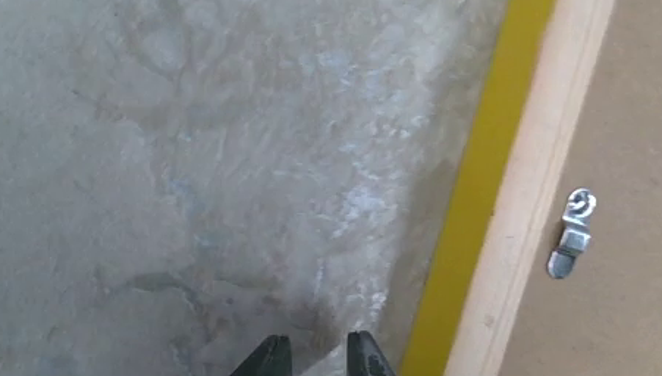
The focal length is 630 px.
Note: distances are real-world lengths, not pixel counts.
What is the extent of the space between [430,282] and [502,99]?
0.157ft

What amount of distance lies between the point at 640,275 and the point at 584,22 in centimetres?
7.2

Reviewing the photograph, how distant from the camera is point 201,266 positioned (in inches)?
5.61

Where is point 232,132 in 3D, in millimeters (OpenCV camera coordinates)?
(-21, -12, 140)

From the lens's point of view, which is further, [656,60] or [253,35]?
[656,60]

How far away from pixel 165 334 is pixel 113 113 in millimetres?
50

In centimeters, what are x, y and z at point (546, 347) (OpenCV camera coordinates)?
(5.9, 4.3, 16.7)

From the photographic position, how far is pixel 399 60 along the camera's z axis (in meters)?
0.149

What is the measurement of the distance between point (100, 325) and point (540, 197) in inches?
4.20

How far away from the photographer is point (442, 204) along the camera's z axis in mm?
158

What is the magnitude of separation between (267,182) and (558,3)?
77 mm

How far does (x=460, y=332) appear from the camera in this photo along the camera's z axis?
150mm

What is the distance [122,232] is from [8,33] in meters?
0.044

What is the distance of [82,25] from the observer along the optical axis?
0.129 meters

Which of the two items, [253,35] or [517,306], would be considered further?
[517,306]

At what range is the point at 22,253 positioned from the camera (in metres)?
0.131

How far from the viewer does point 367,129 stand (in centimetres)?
14.9

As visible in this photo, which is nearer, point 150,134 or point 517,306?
point 150,134

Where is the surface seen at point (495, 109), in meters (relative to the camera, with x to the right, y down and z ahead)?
(0.039, -0.018, 0.148)

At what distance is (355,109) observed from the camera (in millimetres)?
148

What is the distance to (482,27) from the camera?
0.503 ft
